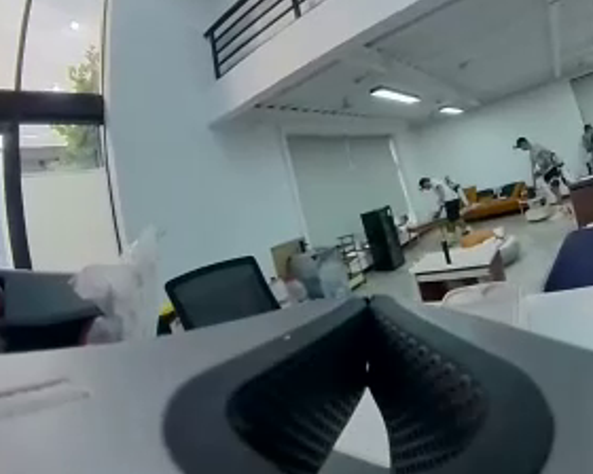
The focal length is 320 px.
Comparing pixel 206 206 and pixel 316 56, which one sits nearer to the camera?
pixel 316 56

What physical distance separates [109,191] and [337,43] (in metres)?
2.797

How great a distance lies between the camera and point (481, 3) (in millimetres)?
1999

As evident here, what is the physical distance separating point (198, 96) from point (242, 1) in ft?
4.149

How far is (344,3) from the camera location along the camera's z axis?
2.036 metres

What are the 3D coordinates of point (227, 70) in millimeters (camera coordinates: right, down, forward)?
(-934, -1989, 3637)

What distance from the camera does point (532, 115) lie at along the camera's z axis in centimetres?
458.9

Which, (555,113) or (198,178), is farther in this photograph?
(555,113)

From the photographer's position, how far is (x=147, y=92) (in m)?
3.283

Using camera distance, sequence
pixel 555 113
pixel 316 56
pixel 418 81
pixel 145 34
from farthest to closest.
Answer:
pixel 555 113
pixel 418 81
pixel 145 34
pixel 316 56

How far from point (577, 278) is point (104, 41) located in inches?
176.03

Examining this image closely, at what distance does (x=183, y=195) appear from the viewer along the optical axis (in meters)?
3.560

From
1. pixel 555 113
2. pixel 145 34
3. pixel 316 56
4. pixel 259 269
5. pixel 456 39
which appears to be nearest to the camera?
pixel 259 269

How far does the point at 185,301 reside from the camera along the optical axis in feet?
5.020

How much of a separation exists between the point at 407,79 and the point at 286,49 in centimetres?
192.3

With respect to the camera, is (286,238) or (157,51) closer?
(157,51)

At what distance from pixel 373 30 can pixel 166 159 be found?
100.77 inches

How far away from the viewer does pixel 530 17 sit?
7.261 feet

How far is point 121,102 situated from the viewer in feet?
10.253

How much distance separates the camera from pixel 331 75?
3.405 metres

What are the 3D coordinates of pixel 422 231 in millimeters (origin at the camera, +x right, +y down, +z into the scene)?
(2566, -28, 6330)

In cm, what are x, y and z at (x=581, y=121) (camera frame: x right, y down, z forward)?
(509.1, -179.2, 403.6)

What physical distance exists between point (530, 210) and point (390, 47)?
13.496ft
